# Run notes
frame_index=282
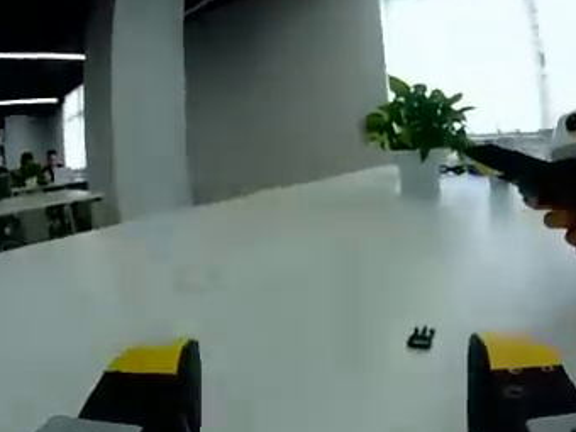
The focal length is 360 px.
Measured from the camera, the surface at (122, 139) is 9 feet away.
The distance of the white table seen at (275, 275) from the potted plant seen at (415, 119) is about 3 feet.
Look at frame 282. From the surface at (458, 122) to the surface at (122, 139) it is 9 feet.
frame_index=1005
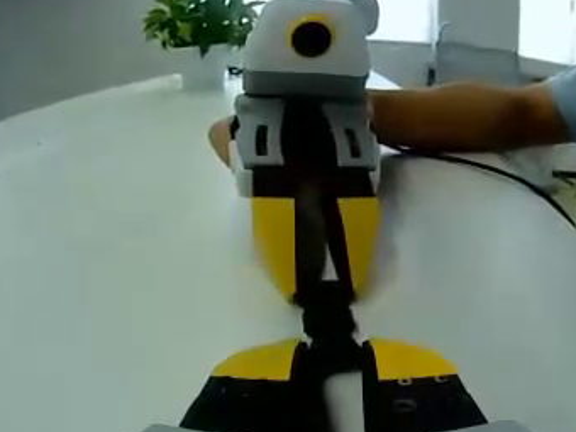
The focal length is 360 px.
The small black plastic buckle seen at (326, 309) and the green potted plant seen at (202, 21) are 3 feet apart.
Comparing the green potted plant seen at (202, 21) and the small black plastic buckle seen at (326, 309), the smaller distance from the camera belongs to the small black plastic buckle.
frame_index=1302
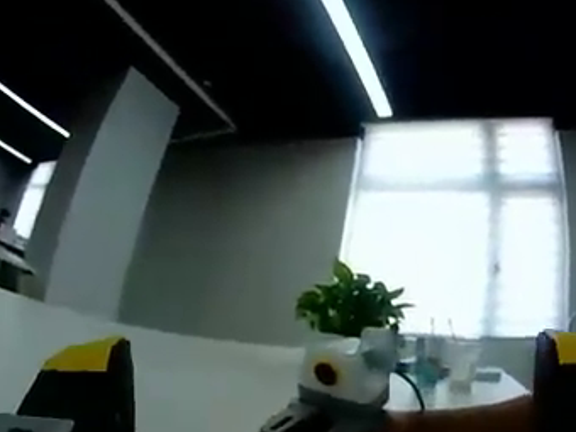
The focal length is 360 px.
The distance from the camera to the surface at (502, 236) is 7 feet.
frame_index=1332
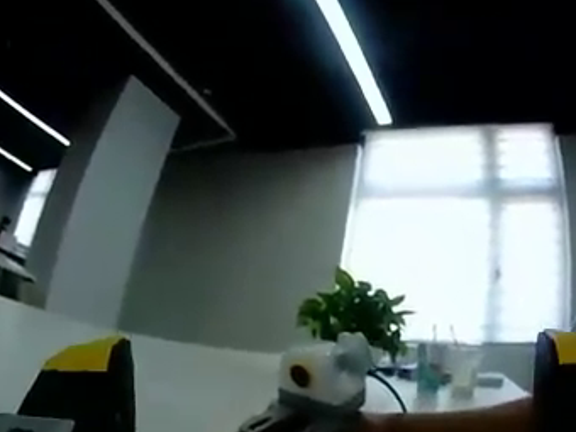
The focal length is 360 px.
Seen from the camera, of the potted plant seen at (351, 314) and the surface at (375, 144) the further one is the surface at (375, 144).
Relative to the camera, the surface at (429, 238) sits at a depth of 8 feet.
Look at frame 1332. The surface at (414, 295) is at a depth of 8 feet.
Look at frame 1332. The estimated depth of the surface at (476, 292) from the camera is 7 feet.
